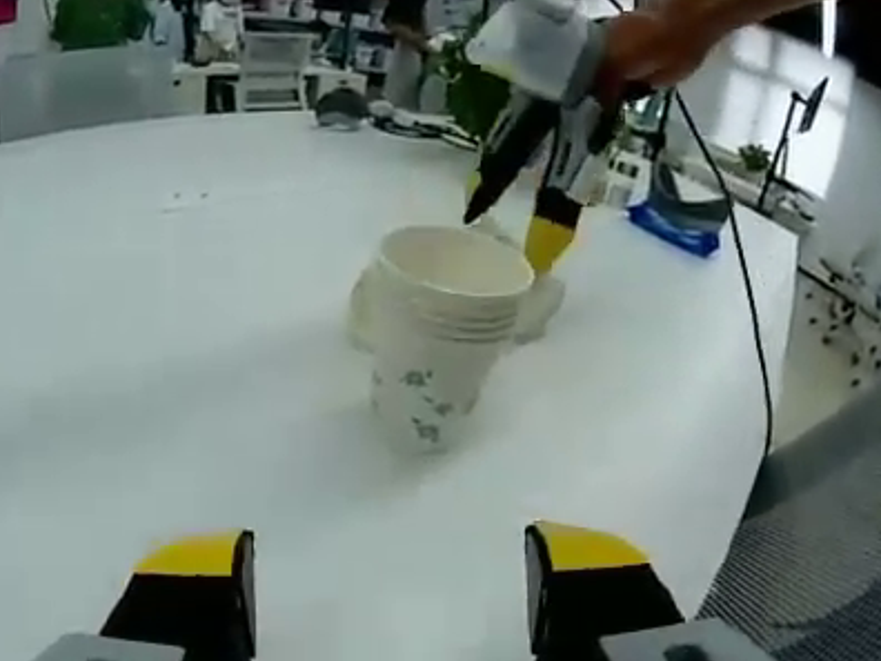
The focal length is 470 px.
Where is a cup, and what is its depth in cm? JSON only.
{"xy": [446, 292], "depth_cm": 18.6}
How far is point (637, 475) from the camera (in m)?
0.251
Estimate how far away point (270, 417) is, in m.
0.256
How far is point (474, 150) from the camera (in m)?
1.014
